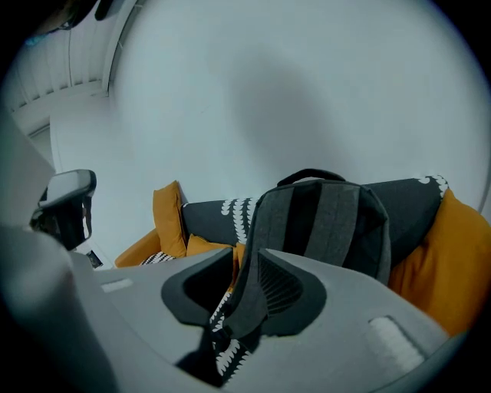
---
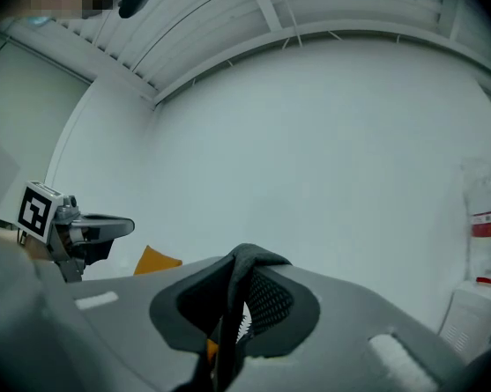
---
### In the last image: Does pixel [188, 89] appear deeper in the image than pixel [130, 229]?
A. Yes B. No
A

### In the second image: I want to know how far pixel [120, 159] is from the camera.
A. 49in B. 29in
A

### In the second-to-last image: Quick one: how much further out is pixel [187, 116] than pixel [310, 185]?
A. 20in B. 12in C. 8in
C

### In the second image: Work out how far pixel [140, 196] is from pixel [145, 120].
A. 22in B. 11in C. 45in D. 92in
C

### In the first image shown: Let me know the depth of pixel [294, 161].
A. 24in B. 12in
B

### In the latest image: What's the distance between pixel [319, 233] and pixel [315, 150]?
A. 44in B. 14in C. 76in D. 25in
B

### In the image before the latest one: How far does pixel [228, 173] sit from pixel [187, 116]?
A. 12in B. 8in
A

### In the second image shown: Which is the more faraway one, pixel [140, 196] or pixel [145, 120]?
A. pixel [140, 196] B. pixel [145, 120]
B

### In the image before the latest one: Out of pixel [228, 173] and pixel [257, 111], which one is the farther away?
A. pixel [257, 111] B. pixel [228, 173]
B

